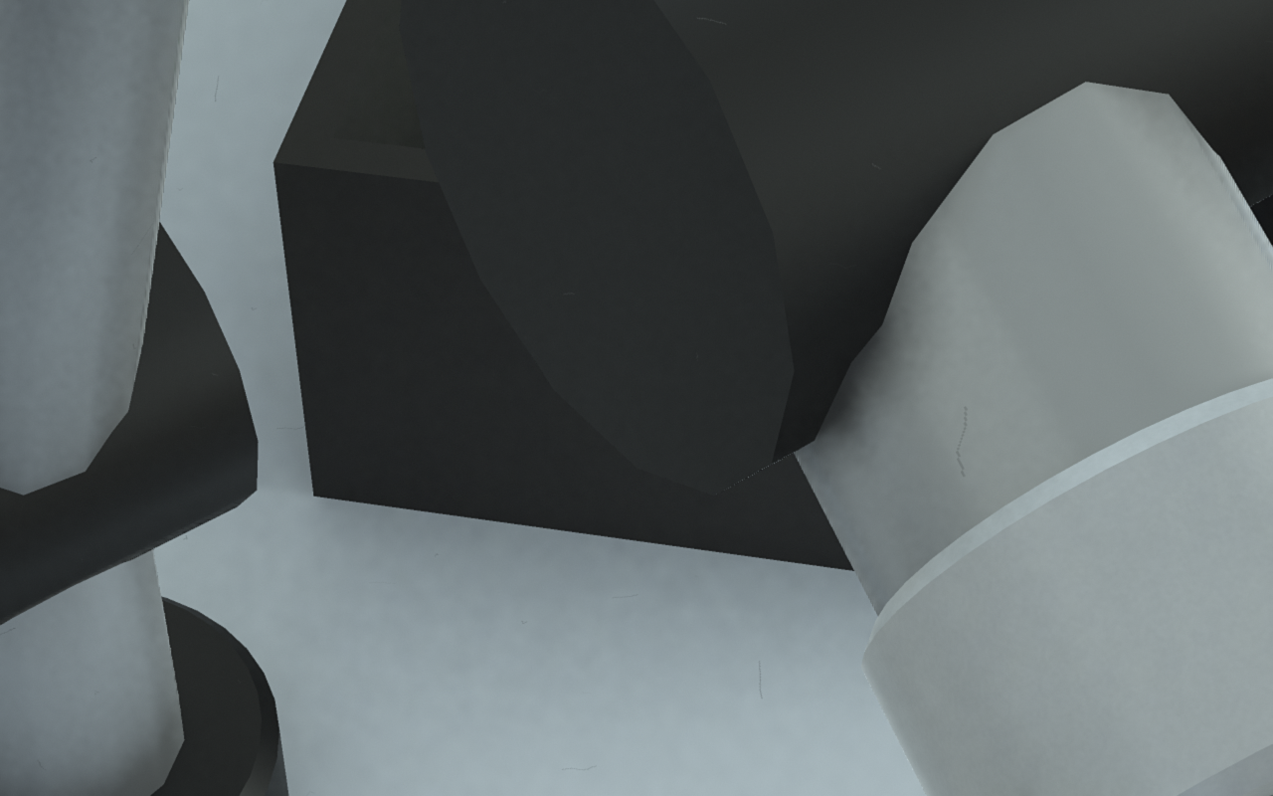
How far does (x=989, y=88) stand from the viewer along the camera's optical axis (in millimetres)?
385

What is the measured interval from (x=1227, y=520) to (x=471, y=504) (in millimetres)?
545

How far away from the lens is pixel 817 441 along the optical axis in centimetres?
39.8

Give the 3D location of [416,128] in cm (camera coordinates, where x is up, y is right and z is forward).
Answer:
(7.6, -6.2, 91.9)

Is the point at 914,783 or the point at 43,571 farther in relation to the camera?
the point at 914,783

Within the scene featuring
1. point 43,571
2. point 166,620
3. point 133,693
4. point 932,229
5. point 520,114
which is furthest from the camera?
point 166,620

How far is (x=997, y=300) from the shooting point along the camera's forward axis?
38.0 cm

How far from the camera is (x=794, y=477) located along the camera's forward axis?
86.4cm

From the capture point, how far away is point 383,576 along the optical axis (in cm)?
88.6

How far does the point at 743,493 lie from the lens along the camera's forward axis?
0.872 metres

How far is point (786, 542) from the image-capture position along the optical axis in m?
0.882

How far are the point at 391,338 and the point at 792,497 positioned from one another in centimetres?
11.5

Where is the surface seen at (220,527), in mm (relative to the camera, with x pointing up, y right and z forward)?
(-36, -115, 900)

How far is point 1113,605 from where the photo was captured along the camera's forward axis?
36.3 centimetres

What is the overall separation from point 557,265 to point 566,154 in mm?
21

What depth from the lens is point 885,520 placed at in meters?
0.390

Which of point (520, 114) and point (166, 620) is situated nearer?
point (520, 114)

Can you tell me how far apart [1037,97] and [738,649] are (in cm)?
48.8

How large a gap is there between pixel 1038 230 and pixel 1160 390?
0.024 metres

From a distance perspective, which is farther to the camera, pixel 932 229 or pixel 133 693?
pixel 133 693

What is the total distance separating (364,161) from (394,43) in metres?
0.067

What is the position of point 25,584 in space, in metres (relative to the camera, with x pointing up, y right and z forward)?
(-0.040, -0.132, 0.703)

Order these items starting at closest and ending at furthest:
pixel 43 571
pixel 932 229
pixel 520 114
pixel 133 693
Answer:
pixel 932 229, pixel 520 114, pixel 43 571, pixel 133 693
